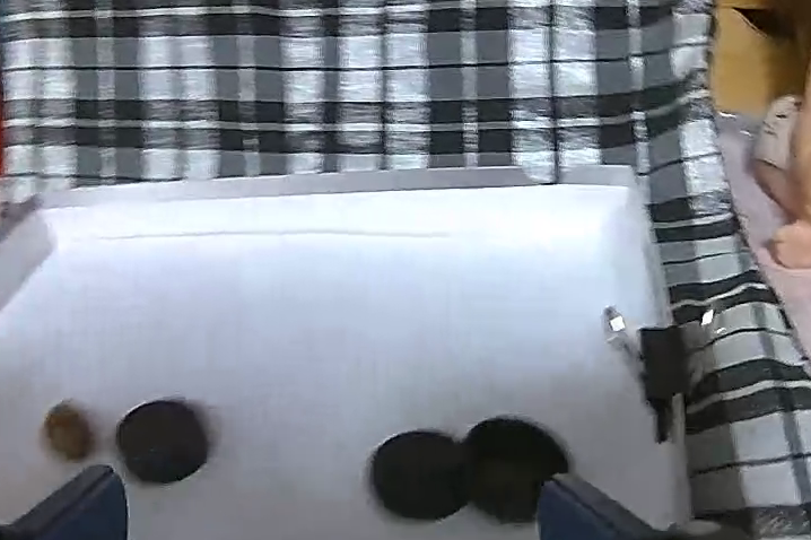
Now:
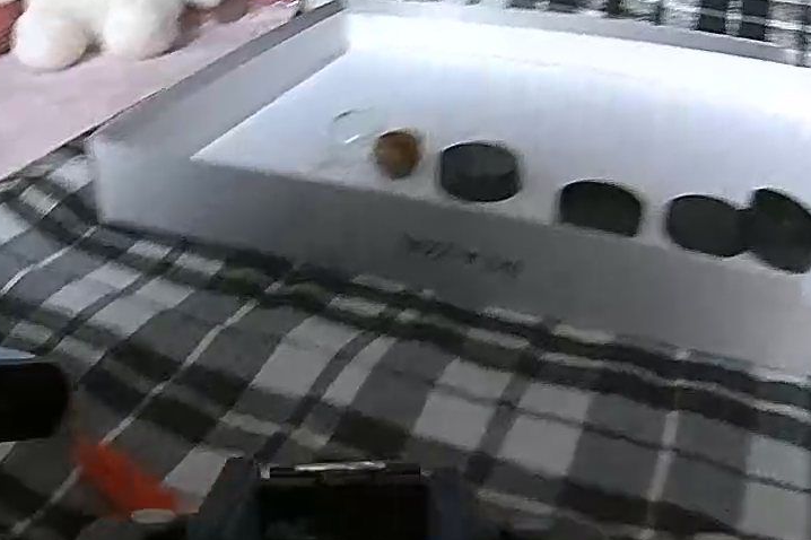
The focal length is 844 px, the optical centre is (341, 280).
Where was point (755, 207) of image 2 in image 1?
[477, 440]
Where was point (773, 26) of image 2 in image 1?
[517, 128]
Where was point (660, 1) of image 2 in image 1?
[382, 127]
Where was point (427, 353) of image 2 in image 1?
out of view
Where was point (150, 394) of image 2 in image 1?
out of view
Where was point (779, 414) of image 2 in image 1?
out of view
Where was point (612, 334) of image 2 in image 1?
out of view
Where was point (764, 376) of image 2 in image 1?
out of view
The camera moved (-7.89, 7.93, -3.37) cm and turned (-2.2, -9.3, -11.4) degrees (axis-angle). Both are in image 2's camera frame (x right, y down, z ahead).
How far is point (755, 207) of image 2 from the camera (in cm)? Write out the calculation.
In image 1: (477, 440)
Lens distortion: too large to triangulate
Depth ≈ 27.7 cm
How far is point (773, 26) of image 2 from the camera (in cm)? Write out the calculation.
In image 1: (517, 128)
Lens distortion: too large to triangulate
Depth ≈ 42.2 cm
